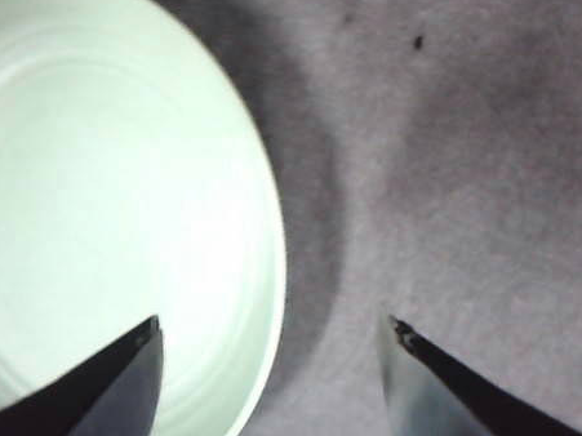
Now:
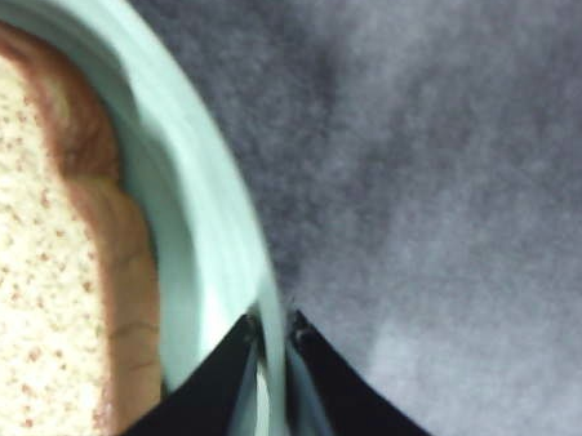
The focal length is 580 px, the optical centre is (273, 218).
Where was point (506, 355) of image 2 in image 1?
out of view
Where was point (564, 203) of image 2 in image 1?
out of view
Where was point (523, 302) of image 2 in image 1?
out of view
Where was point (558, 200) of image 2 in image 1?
out of view
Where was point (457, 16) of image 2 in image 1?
out of view
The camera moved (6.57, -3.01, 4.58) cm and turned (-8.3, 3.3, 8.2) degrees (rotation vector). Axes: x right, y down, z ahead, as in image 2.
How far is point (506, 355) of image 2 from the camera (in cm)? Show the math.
Match in image 1: out of view, so can't triangulate
Depth by eye: about 13.2 cm
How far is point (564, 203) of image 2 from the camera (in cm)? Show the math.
Match in image 1: out of view, so can't triangulate
Depth by eye: about 11.8 cm
